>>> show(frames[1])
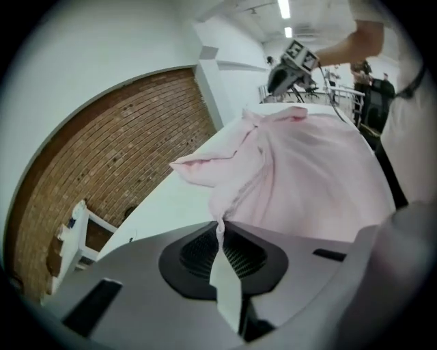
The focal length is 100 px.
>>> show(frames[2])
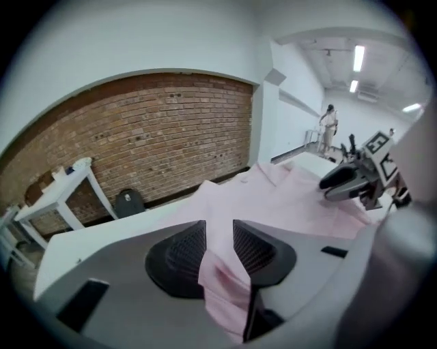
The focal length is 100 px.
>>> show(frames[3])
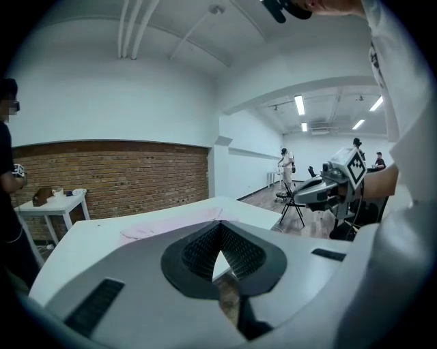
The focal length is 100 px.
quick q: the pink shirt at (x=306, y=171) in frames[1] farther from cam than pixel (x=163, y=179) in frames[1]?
Nope.
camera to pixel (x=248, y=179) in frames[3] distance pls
128.6 inches.
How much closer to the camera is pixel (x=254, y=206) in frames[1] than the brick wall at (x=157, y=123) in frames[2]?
27.5 inches.
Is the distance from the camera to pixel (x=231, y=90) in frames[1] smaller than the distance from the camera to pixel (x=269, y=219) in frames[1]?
Nope.
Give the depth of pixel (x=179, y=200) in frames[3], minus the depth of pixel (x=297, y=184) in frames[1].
61.3 inches.
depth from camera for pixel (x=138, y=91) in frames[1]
30.0 inches.
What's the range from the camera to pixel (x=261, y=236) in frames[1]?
2.8 inches.
